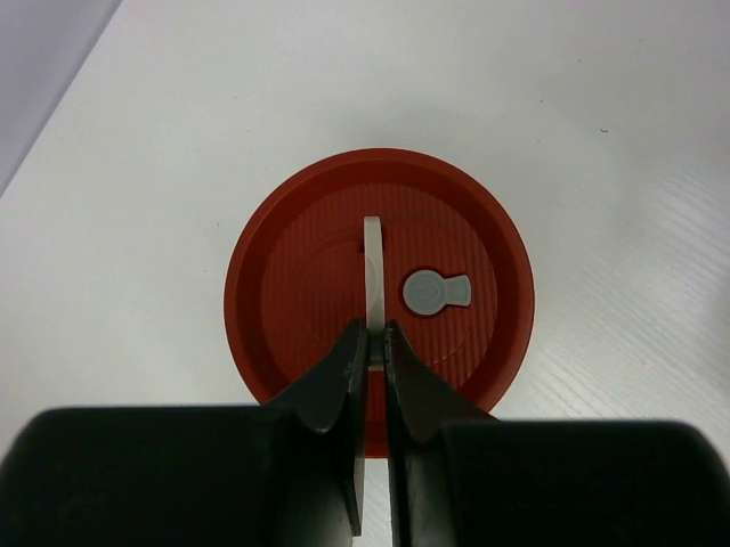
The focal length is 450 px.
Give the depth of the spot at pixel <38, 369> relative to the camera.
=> Looking through the camera, the spot at pixel <38, 369> is about 0.31m away.
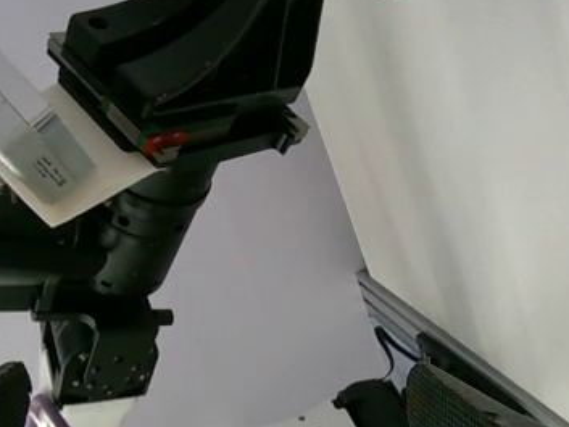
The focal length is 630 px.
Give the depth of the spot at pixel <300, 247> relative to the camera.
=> Looking through the camera, the spot at pixel <300, 247> is about 0.92m away.
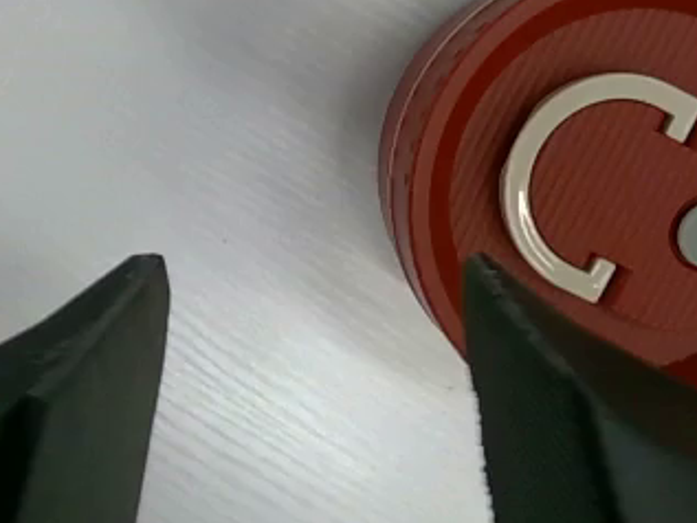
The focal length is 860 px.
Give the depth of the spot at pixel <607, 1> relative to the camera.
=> Looking through the camera, the spot at pixel <607, 1> is about 0.20m away.
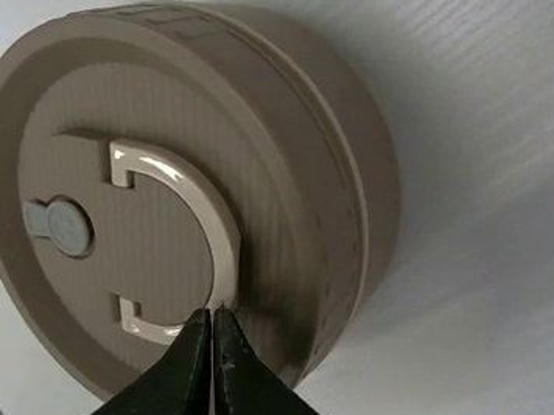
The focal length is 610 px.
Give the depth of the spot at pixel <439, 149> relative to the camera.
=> Looking through the camera, the spot at pixel <439, 149> is about 0.17m away.
